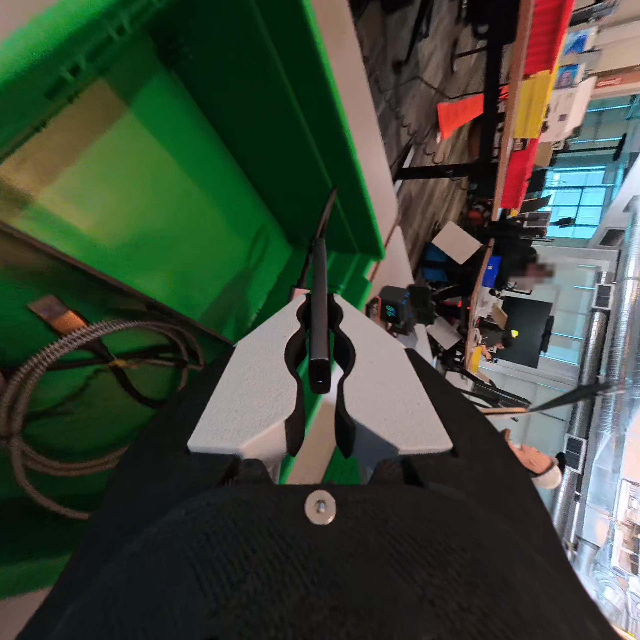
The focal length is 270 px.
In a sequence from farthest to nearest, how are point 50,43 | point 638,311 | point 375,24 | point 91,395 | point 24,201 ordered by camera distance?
1. point 638,311
2. point 375,24
3. point 91,395
4. point 24,201
5. point 50,43

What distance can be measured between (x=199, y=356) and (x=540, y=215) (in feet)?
17.181

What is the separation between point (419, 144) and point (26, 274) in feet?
9.522

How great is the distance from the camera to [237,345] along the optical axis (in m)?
0.095

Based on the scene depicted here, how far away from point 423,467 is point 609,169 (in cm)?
780.2

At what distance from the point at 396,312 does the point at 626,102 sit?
757.5 cm

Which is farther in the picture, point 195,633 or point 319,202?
point 319,202

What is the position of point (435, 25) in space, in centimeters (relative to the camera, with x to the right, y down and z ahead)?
(88.8, -226.1, 206.3)

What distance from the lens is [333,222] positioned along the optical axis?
23.9 centimetres

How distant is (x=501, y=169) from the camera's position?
57.13 inches

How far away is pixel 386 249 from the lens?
1.740ft

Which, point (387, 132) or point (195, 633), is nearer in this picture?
point (195, 633)

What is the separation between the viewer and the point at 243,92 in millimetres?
165

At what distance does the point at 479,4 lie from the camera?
1.257m

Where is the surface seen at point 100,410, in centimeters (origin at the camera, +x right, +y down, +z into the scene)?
(-14.6, 6.1, 17.9)

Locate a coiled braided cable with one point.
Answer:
[52,398]

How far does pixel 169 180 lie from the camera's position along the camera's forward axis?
0.598 ft

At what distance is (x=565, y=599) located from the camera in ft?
0.137
